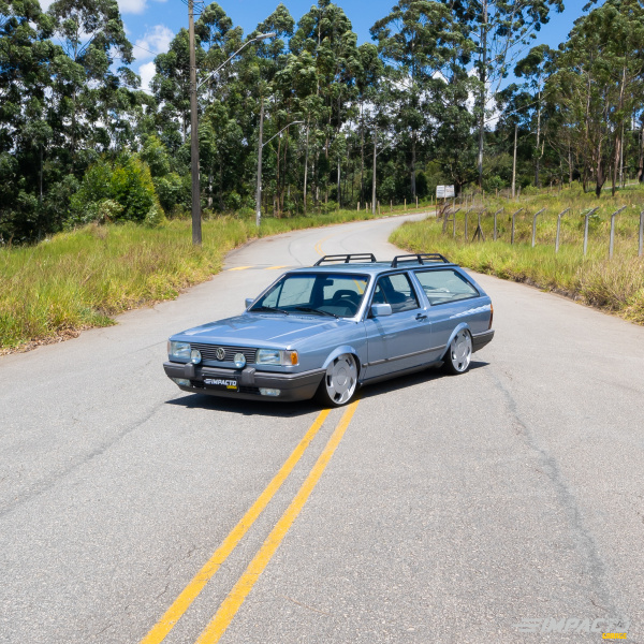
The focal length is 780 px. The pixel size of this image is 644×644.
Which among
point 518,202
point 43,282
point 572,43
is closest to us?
point 43,282

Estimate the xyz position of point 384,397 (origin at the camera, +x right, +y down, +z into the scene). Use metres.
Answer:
(0.68, 0.83, 8.48)

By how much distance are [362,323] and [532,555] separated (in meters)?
4.17

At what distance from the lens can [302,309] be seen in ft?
28.3

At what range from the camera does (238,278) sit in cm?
2400

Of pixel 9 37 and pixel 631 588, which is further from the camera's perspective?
pixel 9 37

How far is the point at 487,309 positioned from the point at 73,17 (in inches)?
1927

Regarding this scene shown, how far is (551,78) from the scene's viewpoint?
222ft

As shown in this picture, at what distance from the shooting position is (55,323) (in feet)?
44.2

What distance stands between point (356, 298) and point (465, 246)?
75.7 ft

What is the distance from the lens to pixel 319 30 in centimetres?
7888

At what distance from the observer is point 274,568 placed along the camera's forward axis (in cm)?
415

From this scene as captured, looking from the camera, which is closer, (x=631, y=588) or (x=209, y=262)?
(x=631, y=588)

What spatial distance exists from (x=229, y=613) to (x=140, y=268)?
1649 centimetres

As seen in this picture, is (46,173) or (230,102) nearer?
(46,173)

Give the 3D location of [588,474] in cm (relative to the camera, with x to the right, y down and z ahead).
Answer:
(197, 113, 575)

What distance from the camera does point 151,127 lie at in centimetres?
6444

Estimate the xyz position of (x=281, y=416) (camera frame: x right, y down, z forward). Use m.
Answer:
(-0.39, 0.93, 7.60)

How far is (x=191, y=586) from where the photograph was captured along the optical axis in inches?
155

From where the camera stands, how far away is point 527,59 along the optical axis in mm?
72062

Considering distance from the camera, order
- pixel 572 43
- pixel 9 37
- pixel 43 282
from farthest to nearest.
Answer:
pixel 572 43
pixel 9 37
pixel 43 282

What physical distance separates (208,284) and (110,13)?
37510 millimetres

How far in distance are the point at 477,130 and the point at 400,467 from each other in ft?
251
